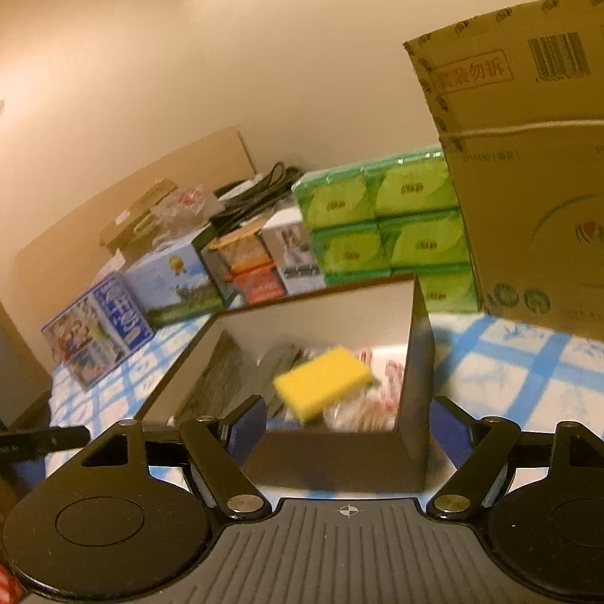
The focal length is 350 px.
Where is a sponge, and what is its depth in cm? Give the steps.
Pixel: (321, 381)
Edge pixels: (285, 403), (357, 359)
Size in the image = sqrt((357 - 285)**2 + (403 - 359)**2) = 84 px
Actual size ~ 11.0 cm
Depth = focal length * actual size / size in the image = 350 * 11.0 / 84 = 45.8 cm
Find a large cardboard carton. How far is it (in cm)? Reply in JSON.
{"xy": [578, 116], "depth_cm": 23.7}
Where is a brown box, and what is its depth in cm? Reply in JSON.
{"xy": [381, 311], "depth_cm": 48.5}
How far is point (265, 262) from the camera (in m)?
0.774
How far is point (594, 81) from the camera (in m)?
0.201
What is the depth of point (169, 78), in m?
1.361
